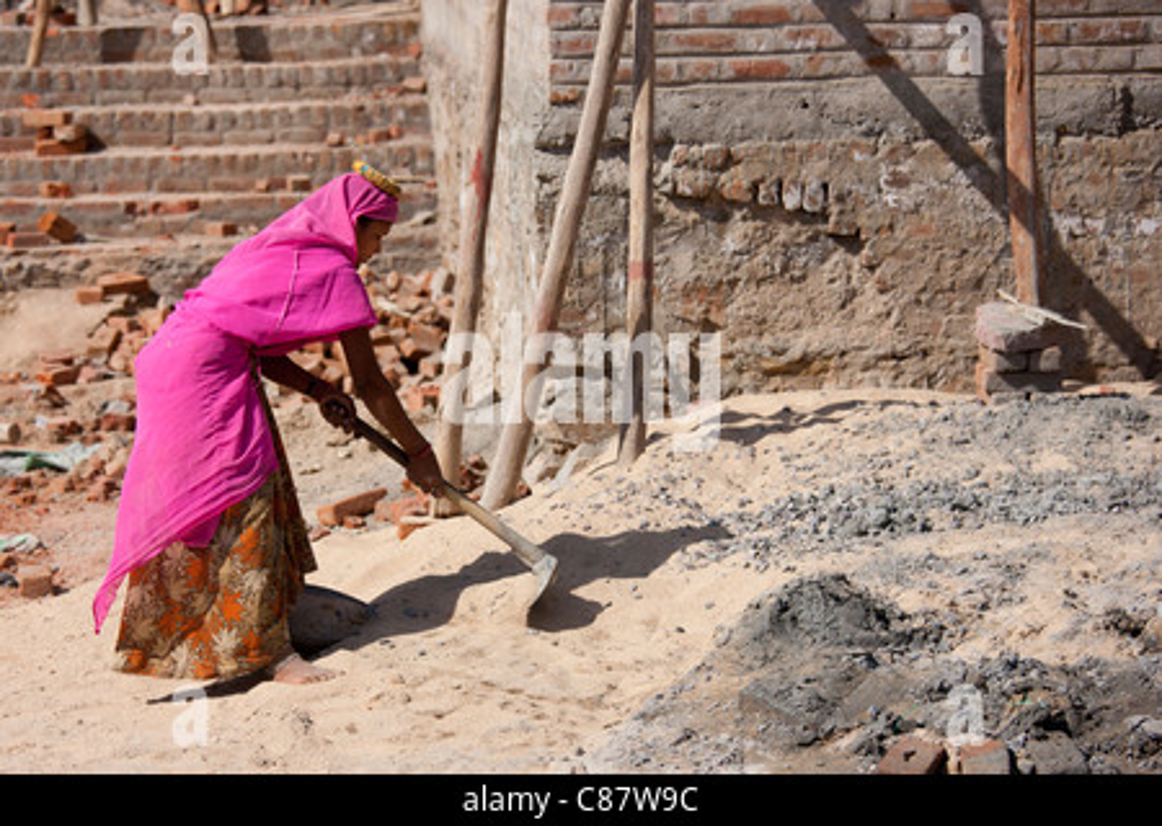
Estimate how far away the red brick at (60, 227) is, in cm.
1027.7
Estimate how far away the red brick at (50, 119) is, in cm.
1098.4
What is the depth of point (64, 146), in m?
10.836
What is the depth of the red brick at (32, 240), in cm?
1022.7
